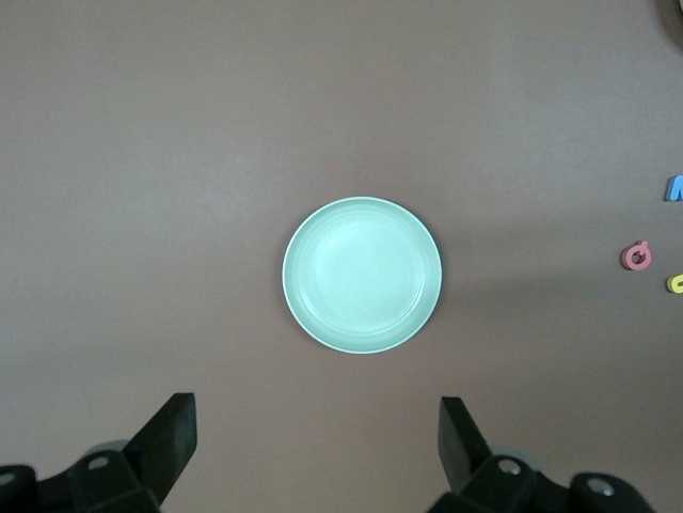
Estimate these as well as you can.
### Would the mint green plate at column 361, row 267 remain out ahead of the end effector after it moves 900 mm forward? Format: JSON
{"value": false}

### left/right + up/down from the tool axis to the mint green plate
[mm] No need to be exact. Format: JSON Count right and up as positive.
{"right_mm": 31, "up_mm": 20}

